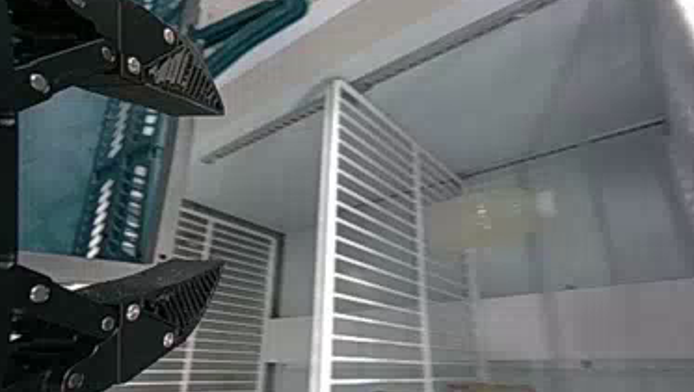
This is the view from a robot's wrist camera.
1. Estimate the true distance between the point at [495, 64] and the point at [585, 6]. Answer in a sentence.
I get 9.3 cm.
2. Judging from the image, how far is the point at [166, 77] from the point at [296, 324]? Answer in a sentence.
I get 71.4 cm.
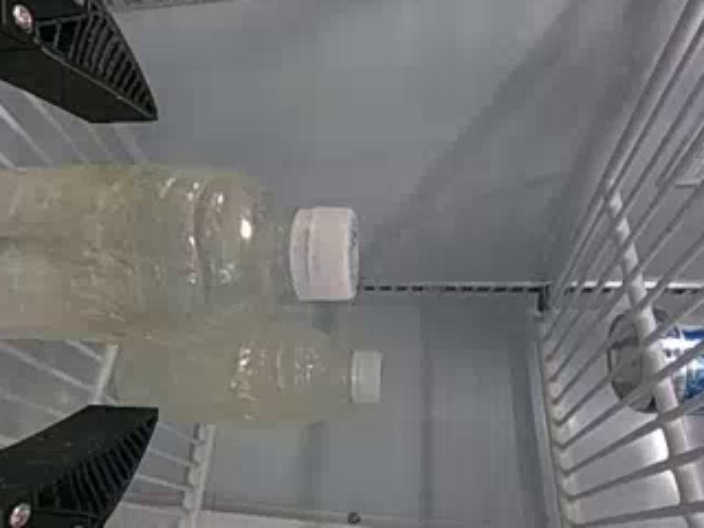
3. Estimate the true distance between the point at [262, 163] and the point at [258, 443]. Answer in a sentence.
I get 24.6 cm.
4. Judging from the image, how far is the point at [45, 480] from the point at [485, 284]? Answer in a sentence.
I get 36.0 cm.
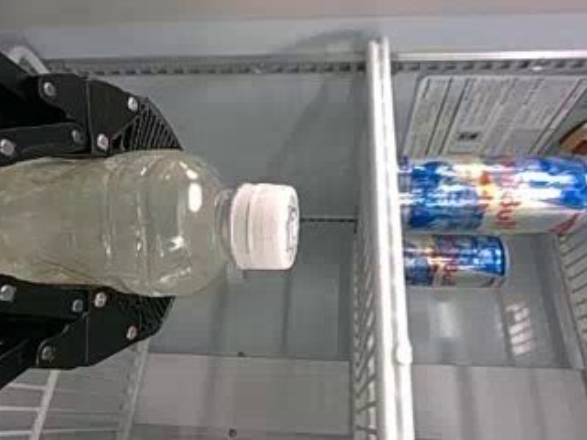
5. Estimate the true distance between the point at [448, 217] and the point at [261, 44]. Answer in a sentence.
I get 19.4 cm.
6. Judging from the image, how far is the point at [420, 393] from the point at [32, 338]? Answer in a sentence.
I get 46.3 cm.
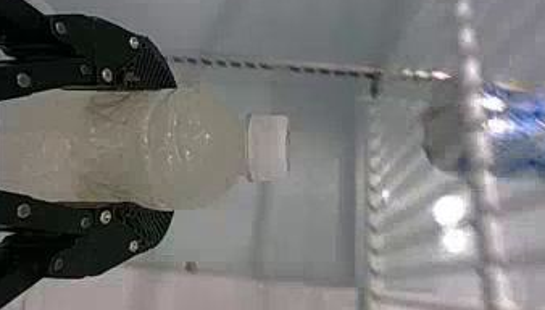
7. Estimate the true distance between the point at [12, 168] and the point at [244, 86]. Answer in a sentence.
I get 24.5 cm.
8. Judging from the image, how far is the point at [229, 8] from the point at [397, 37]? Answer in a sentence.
I get 13.7 cm.
